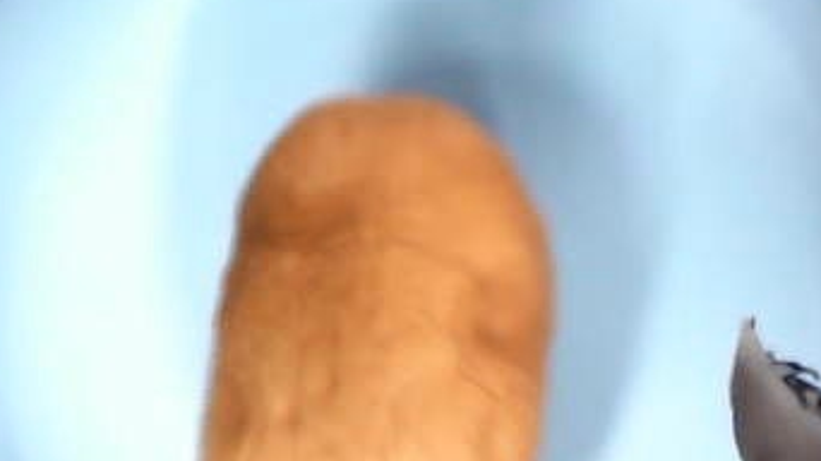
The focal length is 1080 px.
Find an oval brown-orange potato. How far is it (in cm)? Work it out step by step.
Position in the image: (385, 318)
Edge pixels: (214, 374), (538, 414)
Apparent size = √((538 - 214)² + (414 - 374)²) = 326 px
Actual size ≈ 4.9 cm
Depth = focal length · actual size / apparent size = 1080 · 4.9 / 326 = 16.2 cm
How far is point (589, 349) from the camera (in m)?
0.202
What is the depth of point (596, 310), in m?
0.201
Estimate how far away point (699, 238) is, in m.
0.198
